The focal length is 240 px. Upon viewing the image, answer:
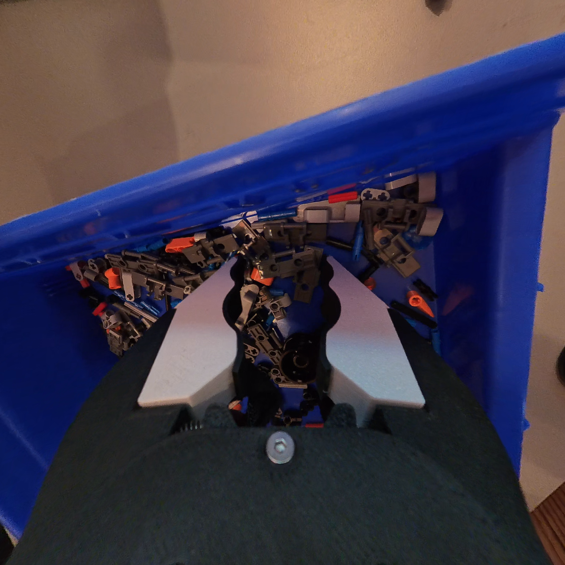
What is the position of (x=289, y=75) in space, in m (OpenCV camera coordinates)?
(0.004, -0.108, 0.124)

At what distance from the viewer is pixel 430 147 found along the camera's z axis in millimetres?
69

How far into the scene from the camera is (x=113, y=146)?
0.15 metres

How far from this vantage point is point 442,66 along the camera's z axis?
0.11 metres

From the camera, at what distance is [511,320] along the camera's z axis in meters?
0.10

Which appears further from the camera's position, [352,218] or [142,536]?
[352,218]

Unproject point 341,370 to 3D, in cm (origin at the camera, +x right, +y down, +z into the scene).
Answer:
(1.7, 2.5, 6.8)

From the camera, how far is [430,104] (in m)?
0.04

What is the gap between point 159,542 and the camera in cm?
3.8

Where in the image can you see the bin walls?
[519, 275]

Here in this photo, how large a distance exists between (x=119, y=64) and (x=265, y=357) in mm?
209

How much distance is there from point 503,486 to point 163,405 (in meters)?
0.08

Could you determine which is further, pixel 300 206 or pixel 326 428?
pixel 300 206

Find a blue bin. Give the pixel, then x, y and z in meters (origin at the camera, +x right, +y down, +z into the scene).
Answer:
[275,159], at (-0.001, -0.025, 0.047)

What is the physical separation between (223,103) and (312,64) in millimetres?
51

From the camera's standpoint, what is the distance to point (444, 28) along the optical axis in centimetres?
10.8

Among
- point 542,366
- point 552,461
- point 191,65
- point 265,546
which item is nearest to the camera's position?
point 265,546

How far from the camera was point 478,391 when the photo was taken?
4.87 inches

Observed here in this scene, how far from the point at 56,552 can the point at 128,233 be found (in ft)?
0.28
